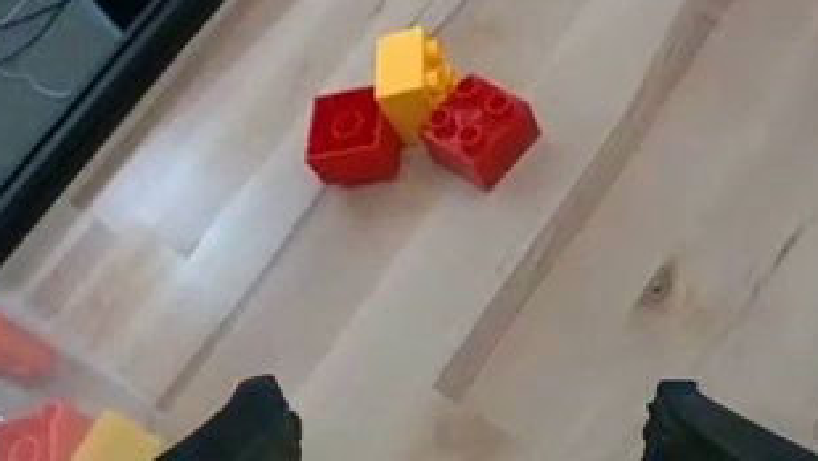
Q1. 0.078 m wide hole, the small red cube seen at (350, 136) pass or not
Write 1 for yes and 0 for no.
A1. 1

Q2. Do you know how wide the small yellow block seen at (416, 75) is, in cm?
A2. 3.1 cm.

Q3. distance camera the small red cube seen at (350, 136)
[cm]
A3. 33.6 cm.

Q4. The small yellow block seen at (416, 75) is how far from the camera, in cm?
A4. 32.3 cm.

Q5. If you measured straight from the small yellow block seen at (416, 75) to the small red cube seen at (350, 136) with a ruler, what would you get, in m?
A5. 0.035 m.

